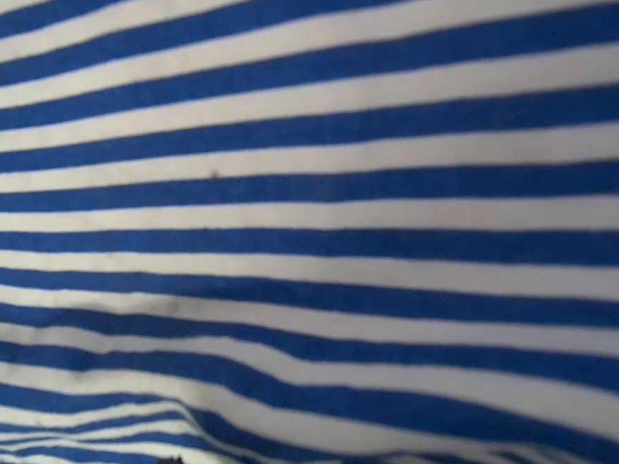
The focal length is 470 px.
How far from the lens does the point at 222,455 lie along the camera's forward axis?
103 millimetres

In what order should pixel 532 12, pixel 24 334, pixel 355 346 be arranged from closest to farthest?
pixel 532 12
pixel 355 346
pixel 24 334

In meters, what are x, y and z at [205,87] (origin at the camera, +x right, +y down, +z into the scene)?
(-0.019, -0.025, 0.083)

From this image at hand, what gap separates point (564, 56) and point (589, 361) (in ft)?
0.137

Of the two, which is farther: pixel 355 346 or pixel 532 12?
pixel 355 346

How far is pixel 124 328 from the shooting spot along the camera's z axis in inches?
4.14

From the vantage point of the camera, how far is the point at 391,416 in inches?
3.45

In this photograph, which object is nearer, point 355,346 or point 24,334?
point 355,346

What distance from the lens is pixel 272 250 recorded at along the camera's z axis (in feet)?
0.293

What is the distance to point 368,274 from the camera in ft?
0.279

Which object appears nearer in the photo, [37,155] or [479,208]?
[479,208]

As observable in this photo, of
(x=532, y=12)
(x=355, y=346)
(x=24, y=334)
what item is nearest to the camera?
(x=532, y=12)

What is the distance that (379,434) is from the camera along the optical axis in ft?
0.292

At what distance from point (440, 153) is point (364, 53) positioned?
0.061 ft

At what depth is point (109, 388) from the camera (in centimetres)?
11.0

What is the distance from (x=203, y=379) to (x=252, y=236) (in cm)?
3.3

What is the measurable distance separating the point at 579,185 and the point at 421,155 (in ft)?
0.071

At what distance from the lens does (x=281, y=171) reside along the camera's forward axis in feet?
0.277

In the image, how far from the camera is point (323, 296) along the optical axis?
88mm

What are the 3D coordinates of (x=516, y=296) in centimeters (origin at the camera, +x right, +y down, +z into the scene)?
(3.1, 0.9, 7.9)

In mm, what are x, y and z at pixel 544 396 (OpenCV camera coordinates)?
(36, 24, 80)

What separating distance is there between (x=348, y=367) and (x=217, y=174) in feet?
0.136

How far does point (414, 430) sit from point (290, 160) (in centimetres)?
4.9
